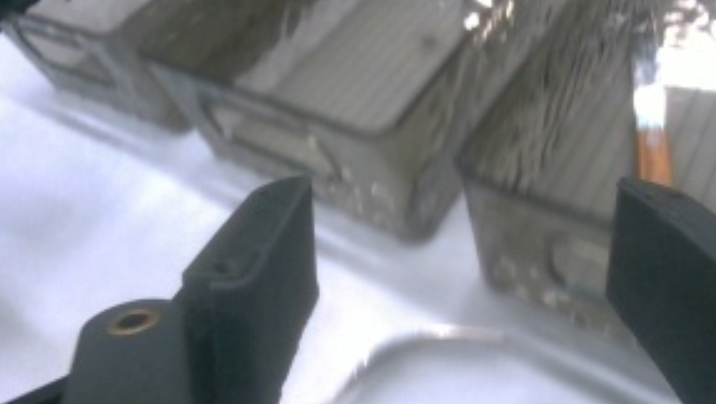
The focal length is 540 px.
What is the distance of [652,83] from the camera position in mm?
266

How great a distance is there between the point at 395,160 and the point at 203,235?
133 millimetres

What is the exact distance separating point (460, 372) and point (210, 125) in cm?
17.1

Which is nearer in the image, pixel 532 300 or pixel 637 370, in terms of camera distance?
pixel 637 370

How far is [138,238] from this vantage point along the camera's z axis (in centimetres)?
30.3

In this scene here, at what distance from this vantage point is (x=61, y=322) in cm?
28.2

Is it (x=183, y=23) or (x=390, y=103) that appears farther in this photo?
(x=390, y=103)

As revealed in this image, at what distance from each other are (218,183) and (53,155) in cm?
13.1

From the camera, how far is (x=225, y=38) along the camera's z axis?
1.003 feet

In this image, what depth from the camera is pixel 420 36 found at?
342 mm

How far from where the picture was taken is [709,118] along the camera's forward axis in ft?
0.81

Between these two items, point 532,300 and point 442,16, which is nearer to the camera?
point 532,300

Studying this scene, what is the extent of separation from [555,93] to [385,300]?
0.383 ft

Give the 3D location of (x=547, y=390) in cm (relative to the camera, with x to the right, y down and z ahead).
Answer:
(7.1, 7.0, 19.9)

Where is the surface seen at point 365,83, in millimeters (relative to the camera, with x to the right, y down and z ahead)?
(5, -72, 328)

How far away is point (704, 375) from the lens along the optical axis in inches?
2.78

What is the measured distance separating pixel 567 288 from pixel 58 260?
26.3 cm

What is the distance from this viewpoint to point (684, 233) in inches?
2.91

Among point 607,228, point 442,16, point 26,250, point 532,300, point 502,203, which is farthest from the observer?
point 442,16

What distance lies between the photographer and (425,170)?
223 mm

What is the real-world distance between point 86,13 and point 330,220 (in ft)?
0.93

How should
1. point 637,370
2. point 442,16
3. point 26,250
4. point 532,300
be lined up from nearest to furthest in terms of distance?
point 637,370, point 532,300, point 26,250, point 442,16

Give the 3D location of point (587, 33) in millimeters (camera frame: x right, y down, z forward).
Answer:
(105, -77, 235)
